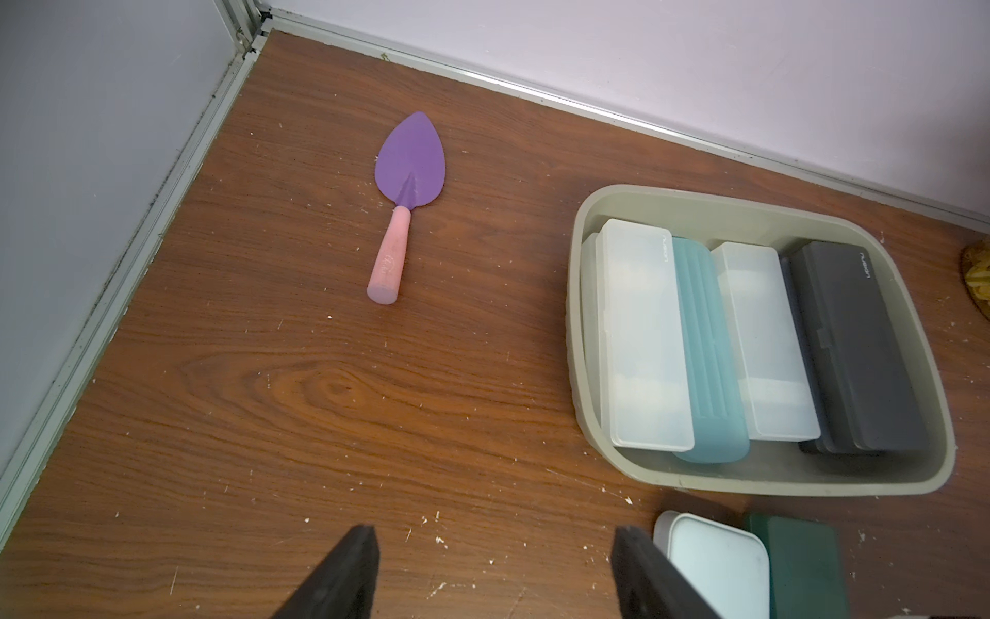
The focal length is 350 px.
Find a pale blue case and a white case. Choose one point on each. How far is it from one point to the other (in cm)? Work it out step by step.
Pale blue case: at (720, 430), depth ≈ 32.2 cm
White case: at (778, 405), depth ≈ 33.3 cm
Difference across the image ≈ 6.7 cm
Depth difference = 33.3 - 32.2 = 1.1 cm
Straight-line distance = sqrt(difference across the image^2 + depth difference^2) = sqrt(6.7^2 + 1.1^2) = 6.8 cm
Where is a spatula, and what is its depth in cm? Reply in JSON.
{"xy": [410, 168], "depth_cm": 38.4}
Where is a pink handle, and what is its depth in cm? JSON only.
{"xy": [383, 287], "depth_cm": 30.5}
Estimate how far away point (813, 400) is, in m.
0.34
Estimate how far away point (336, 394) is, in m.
0.30
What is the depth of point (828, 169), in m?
0.51
